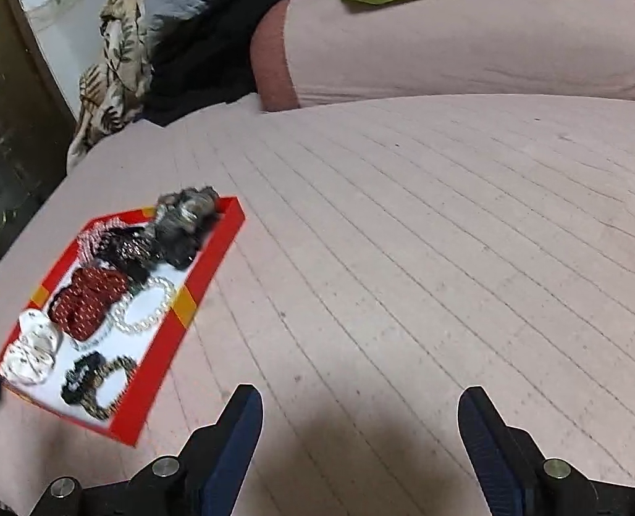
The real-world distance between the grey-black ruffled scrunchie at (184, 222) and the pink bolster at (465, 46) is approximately 48 centimeters.
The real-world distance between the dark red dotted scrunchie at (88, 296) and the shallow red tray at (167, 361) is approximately 13 centimeters.
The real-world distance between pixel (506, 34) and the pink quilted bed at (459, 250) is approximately 42 centimeters.
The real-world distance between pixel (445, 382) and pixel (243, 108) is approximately 65 centimeters.
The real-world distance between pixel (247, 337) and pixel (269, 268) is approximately 7 centimeters.
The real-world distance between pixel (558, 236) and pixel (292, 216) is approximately 25 centimeters.
